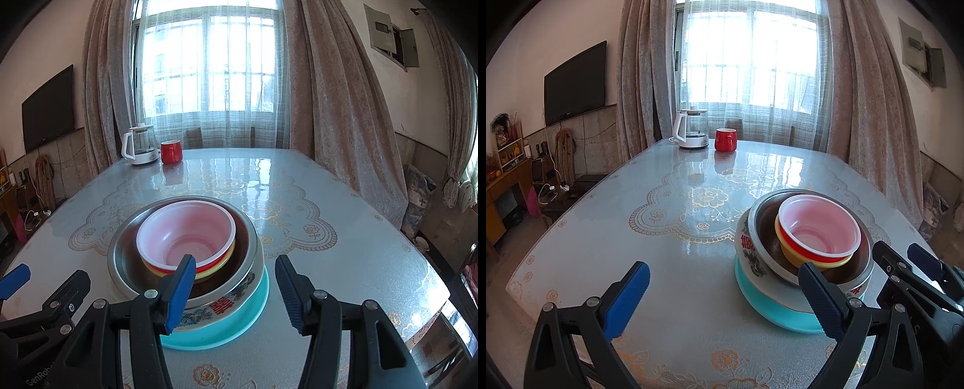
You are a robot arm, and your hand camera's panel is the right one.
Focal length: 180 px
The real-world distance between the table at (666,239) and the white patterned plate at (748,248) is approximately 5.9 inches.
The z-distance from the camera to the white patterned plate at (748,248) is 7.9 inches.
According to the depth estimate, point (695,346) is 5.9 inches from the camera.
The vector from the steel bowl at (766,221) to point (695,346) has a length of 6.8 inches.
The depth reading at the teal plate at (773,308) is 6.9 inches.
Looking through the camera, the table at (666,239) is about 11.2 inches away.
